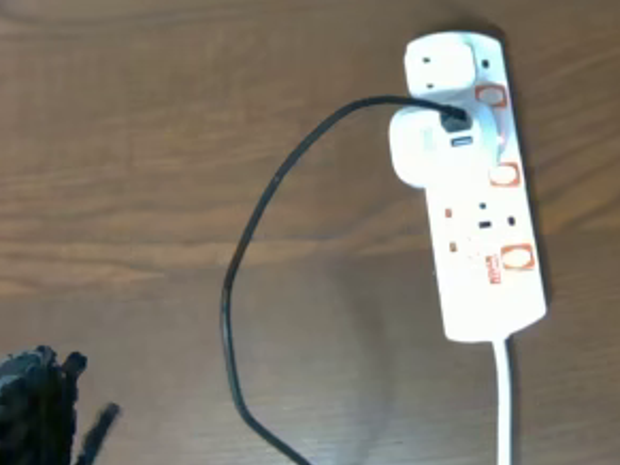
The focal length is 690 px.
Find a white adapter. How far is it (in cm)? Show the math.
Pixel: (461, 163)
Opposite edges: (436, 36), (490, 340)
Apparent span = √((490 − 436)² + (340 − 36)²) = 309 px
Physical span ≈ 20.5 cm
Depth = focal length × physical span ÷ apparent span = 690 × 20.5 ÷ 309 = 45.8 cm
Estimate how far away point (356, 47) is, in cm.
52.3
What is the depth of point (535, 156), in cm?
48.2
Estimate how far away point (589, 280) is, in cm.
45.7
